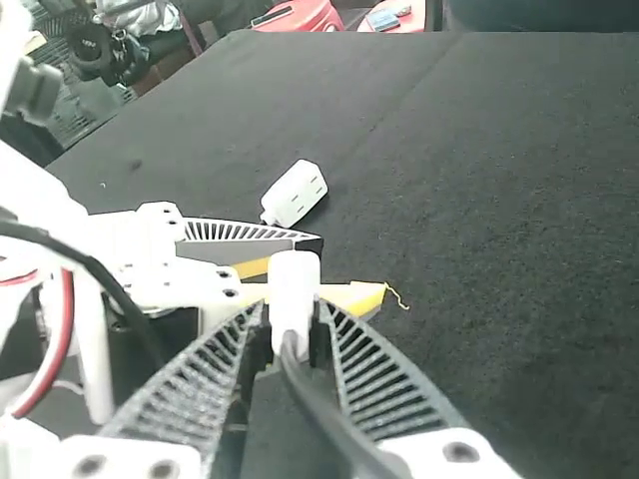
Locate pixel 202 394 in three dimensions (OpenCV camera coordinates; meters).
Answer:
(-0.022, 0.032, 0.089)

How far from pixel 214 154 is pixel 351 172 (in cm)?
15.9

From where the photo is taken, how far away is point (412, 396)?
0.088m

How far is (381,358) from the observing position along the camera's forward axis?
0.329ft

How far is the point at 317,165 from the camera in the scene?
372 mm

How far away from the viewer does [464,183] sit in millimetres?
302

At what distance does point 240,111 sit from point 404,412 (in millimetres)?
437

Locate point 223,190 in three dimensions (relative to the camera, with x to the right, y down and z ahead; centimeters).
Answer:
(-8.0, -3.8, 39.9)

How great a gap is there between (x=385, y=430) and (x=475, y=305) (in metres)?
0.175

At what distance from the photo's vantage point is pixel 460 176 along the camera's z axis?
1.009ft

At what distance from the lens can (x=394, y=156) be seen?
0.345 meters

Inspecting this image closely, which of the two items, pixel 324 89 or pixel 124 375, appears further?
pixel 324 89

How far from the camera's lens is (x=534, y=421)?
19.7 cm

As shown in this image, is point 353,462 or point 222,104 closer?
point 353,462

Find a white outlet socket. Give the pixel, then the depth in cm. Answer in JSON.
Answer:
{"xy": [297, 193], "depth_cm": 33.6}

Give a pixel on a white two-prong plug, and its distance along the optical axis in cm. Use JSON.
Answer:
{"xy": [295, 276], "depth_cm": 12.3}

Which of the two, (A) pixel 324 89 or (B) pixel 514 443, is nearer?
(B) pixel 514 443

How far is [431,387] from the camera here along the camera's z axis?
0.295 feet

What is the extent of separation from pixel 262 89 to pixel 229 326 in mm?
424
